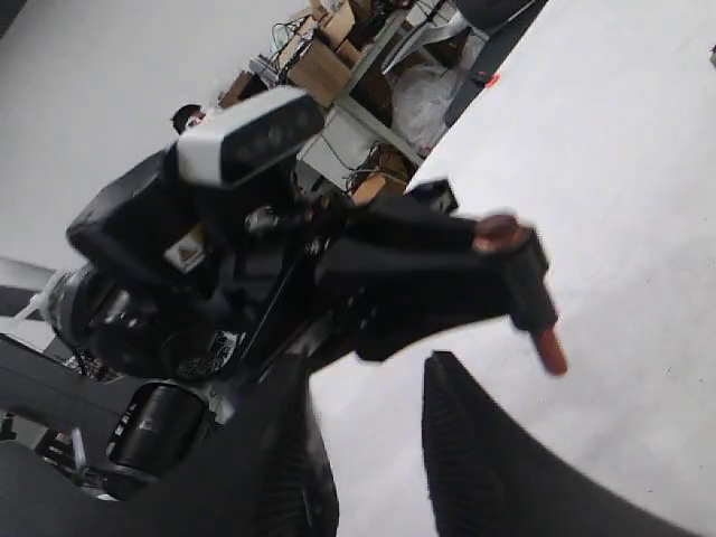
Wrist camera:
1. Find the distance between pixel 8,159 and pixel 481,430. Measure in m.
I'd say 4.196 metres.
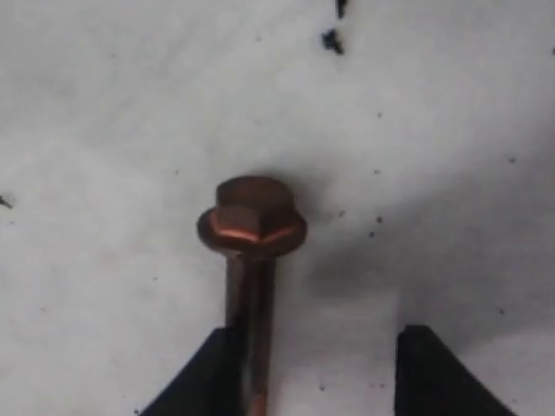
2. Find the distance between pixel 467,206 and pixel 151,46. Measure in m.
I'd say 0.068 metres.
